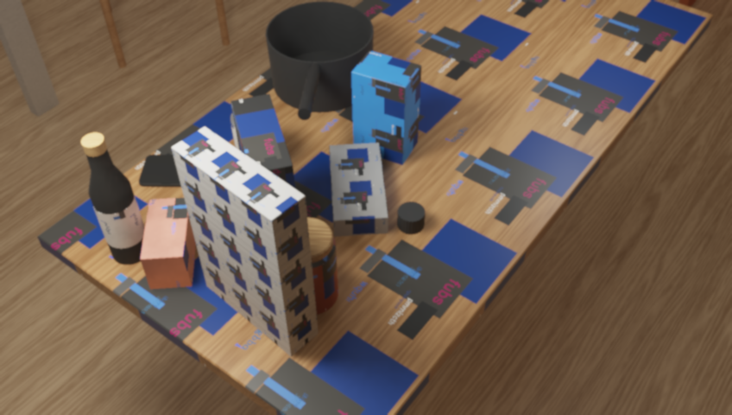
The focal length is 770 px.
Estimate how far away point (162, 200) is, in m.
1.193
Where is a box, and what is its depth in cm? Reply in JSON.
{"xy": [168, 245], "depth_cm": 113.0}
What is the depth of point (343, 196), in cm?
124.0
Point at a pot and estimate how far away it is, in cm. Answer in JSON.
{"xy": [317, 42], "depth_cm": 155.9}
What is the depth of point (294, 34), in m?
1.526
